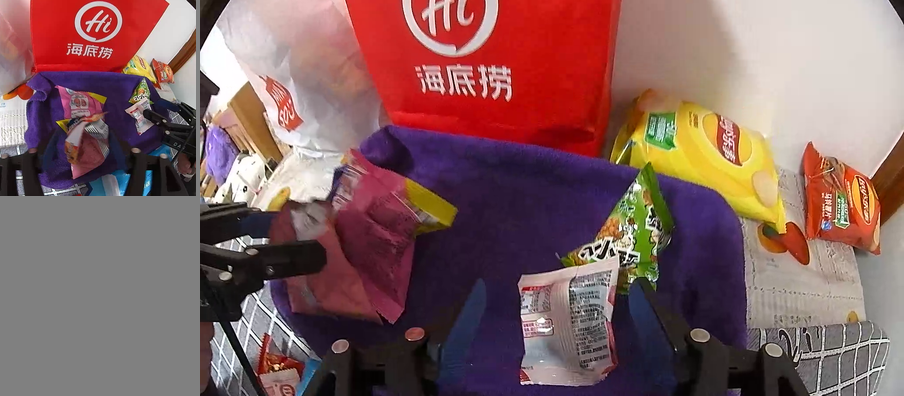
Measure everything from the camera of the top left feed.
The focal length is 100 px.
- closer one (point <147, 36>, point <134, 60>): point <147, 36>
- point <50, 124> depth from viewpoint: 16 centimetres
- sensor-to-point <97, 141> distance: 11 centimetres
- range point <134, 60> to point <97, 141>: 31 centimetres
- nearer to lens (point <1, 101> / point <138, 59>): point <1, 101>
